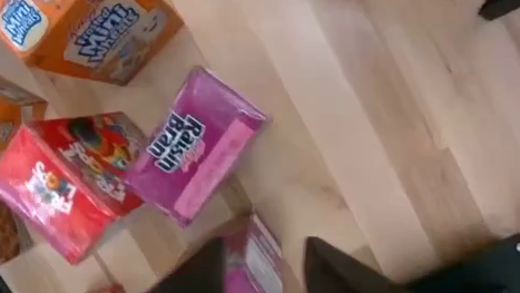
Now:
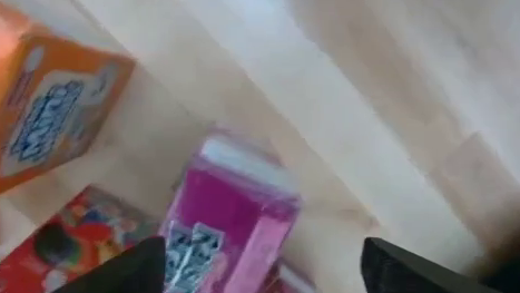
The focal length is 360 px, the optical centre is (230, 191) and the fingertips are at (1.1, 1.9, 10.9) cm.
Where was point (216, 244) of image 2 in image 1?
[198, 133]
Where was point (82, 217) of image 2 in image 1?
[109, 126]
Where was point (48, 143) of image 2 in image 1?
[102, 52]
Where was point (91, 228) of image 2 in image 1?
[113, 134]
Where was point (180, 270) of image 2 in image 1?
[170, 147]
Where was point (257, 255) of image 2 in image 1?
[226, 148]
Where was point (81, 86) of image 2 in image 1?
[137, 17]
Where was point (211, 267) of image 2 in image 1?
[192, 149]
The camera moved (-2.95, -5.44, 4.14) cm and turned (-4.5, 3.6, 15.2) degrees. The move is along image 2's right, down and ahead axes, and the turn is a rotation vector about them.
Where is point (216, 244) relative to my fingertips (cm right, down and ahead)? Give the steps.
In image 1: (198, 133)
Lens distortion: small
With the camera's turn undone = (198, 133) rotated by (4.5, -3.6, -15.2) degrees = (156, 117)
Parallax in y = 117 − 244 = -127 px
Pixels from centre = 117 − 191 = -74 px
Depth = (focal length × move down − pixels from centre × move ahead) ÷ parallax = (360 × (-5.44) − (-74) × 4.14) ÷ (-127) = (-1958.4 − (-306.36)) ÷ (-127) = -1652.04 ÷ (-127) = 13.0 cm
Right of the camera = (x − centre x) × depth ÷ focal length = (216 − 230) × 13.0 ÷ 360 = -0.5 cm
Down from the camera = (y − centre y) × depth ÷ focal length = (244 − 191) × 13.0 ÷ 360 = 1.9 cm
From the fingertips = (right, down, depth) − fingertips = (-0.5, 1.9, 13.0) − (1.1, 1.9, 10.9) = (-1.6, 0.0, 2.1) cm
Would the fingertips close on that exact spot? no
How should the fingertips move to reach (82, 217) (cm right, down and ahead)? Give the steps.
In image 1: (109, 126)
Lens distortion: small
With the camera's turn undone = (109, 126) rotated by (4.5, -3.6, -15.2) degrees = (64, 133)
Parallax in y = 133 − 217 = -84 px
Pixels from centre = 133 − 191 = -58 px
Depth = (focal length × move down − pixels from centre × move ahead) ÷ parallax = (360 × (-5.44) − (-58) × 4.14) ÷ (-84) = (-1958.4 − (-240.12)) ÷ (-84) = -1718.28 ÷ (-84) = 20.5 cm
Right of the camera = (x − centre x) × depth ÷ focal length = (82 − 230) × 20.5 ÷ 360 = -8.4 cm
Down from the camera = (y − centre y) × depth ÷ focal length = (217 − 191) × 20.5 ÷ 360 = 1.5 cm
From the fingertips = (right, down, depth) − fingertips = (-8.4, 1.5, 20.5) − (1.1, 1.9, 10.9) = (-9.5, -0.4, 9.6) cm
Would the fingertips close on that exact spot? no
